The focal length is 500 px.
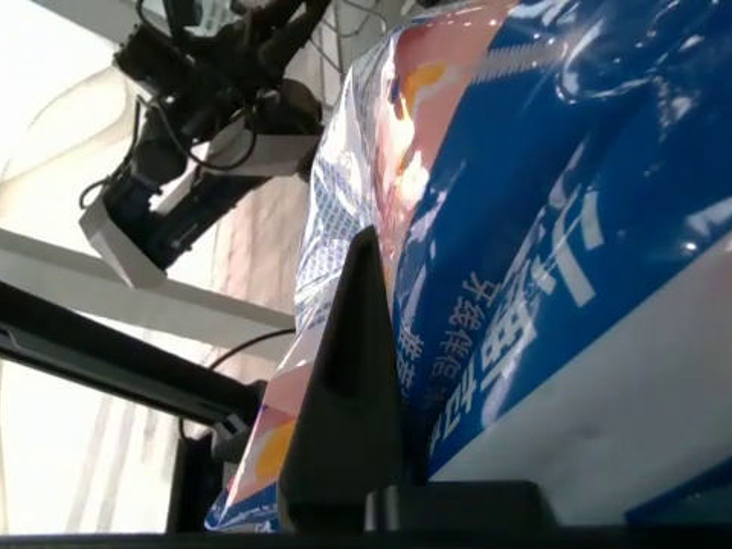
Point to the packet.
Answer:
[607, 229]

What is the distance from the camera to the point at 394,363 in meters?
0.080

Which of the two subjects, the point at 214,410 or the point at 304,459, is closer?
the point at 304,459

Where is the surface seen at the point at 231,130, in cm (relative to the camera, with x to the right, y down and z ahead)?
(-11.6, -12.5, 43.0)

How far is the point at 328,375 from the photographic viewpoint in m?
0.080

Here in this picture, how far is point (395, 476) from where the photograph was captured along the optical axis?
6.8 cm

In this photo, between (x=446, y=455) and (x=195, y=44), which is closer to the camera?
(x=446, y=455)

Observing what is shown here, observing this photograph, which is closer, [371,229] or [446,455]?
[446,455]

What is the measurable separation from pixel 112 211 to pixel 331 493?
503 millimetres

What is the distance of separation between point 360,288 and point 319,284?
0.042 meters

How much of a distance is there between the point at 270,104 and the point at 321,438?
1.290ft

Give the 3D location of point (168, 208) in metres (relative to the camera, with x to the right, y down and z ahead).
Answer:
(-0.195, -0.066, 0.492)

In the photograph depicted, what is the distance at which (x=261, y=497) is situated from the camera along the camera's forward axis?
9.6 centimetres

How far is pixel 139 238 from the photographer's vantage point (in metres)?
0.511

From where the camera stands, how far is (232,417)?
1.282ft

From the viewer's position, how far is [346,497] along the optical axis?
0.219 feet

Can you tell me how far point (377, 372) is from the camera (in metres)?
0.080

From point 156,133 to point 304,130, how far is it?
13.2cm
